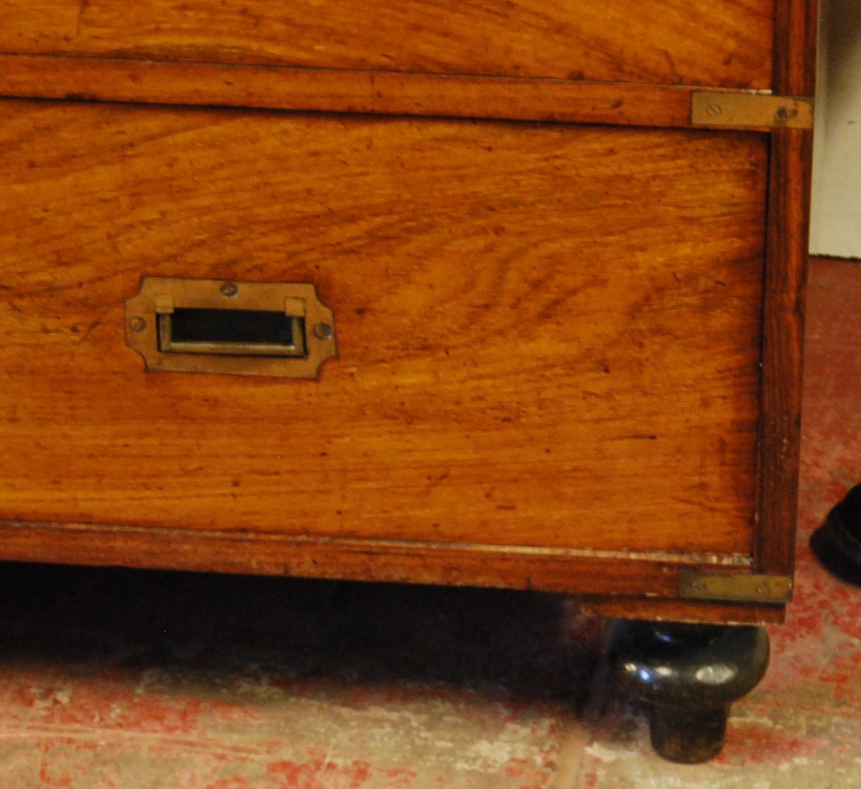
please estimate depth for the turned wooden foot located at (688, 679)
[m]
The turned wooden foot located at (688, 679) sits about 0.966 m away.

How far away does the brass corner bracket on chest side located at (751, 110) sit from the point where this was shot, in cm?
86.4 cm.

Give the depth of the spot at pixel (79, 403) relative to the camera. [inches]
Depth: 37.5 in.

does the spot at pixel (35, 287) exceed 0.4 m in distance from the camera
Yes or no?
Yes

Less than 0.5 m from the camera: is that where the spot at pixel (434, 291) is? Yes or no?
No

